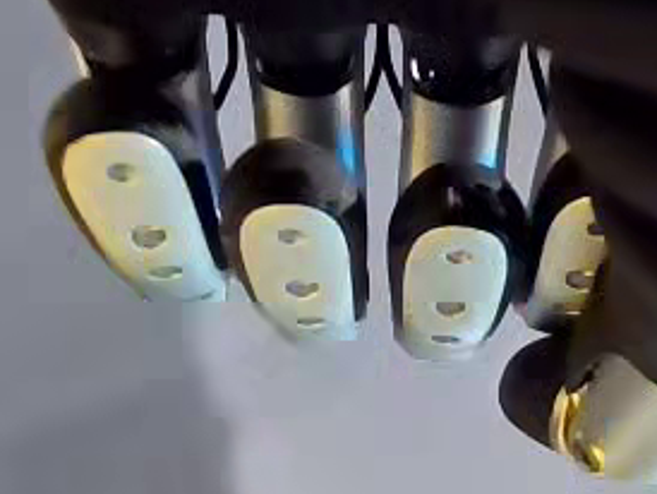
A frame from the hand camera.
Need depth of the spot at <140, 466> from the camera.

69.9 cm

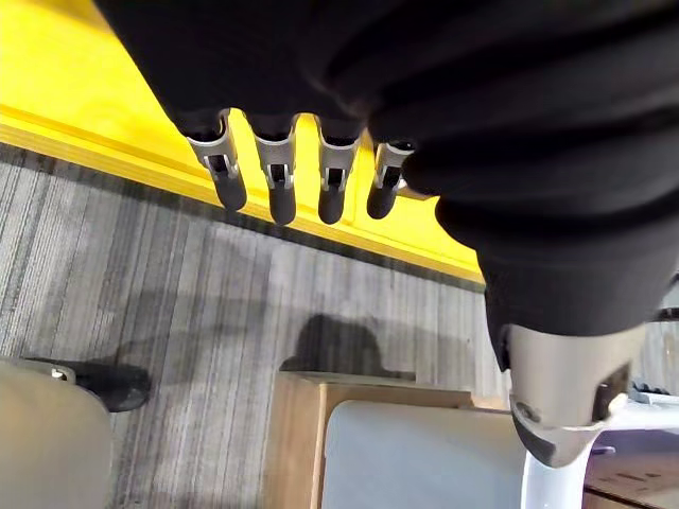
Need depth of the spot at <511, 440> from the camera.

24.8 cm

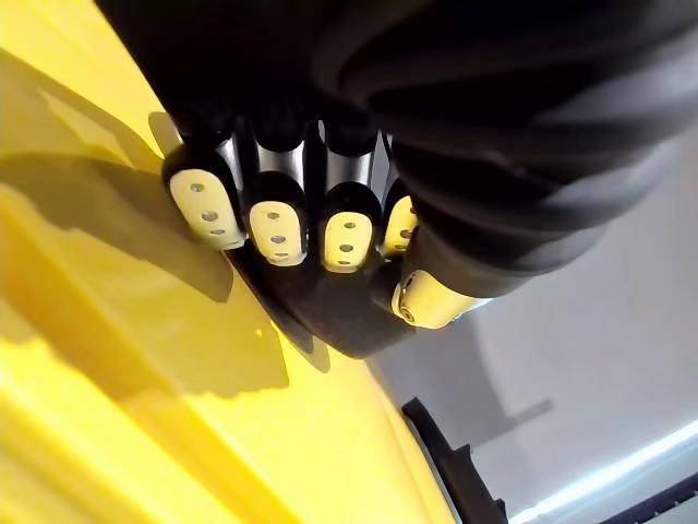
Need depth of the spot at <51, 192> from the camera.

5.2 cm

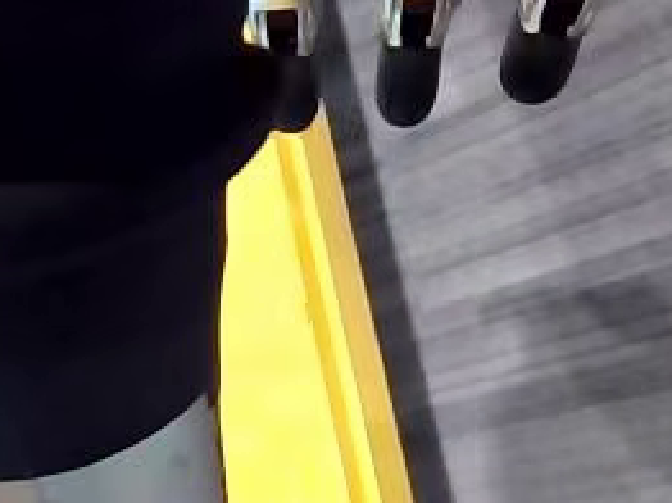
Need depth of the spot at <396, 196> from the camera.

73.2 cm

